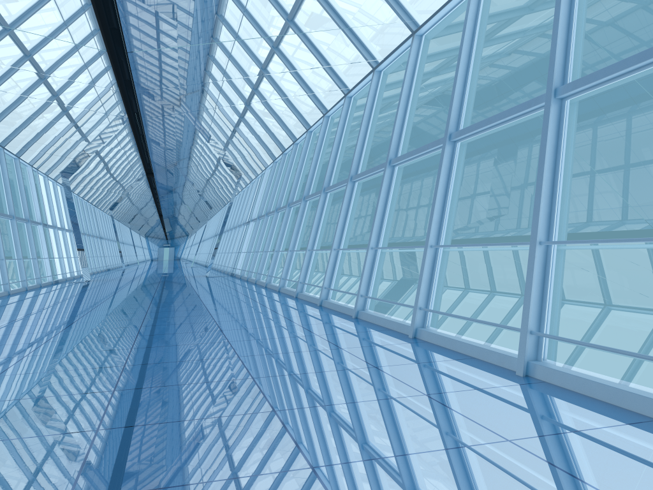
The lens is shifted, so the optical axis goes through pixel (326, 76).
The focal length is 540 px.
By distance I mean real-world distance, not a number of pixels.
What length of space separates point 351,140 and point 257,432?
2802cm

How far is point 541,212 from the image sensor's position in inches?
174

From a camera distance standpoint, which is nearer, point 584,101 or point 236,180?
point 236,180

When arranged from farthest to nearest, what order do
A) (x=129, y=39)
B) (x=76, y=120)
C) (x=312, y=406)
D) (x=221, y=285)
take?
1. (x=221, y=285)
2. (x=76, y=120)
3. (x=129, y=39)
4. (x=312, y=406)

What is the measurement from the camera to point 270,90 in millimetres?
11031

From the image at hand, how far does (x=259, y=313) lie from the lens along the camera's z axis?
858 cm

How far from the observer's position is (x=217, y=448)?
8.85 feet

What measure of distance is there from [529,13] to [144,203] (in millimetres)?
37072

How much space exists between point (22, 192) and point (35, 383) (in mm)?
17612

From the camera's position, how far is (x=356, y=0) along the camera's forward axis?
288 inches

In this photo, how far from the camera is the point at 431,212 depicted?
6369mm

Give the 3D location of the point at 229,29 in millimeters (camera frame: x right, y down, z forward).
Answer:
(-1309, -645, 7317)

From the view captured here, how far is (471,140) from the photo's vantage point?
130 ft

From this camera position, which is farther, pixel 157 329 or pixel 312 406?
pixel 157 329

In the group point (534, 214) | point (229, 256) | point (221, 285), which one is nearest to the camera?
point (534, 214)

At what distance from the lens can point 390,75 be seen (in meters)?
37.9

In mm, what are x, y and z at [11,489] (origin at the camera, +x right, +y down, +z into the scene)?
(-1336, 1753, 2292)

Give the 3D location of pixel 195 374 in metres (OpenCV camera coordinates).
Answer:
(-1.07, 2.42, 4.39)

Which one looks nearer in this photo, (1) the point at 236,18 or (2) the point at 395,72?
(1) the point at 236,18

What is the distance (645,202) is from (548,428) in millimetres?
51502

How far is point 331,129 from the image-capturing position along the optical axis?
103 feet

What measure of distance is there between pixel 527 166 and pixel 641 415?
42108 millimetres

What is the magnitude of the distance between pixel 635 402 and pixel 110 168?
1788 centimetres
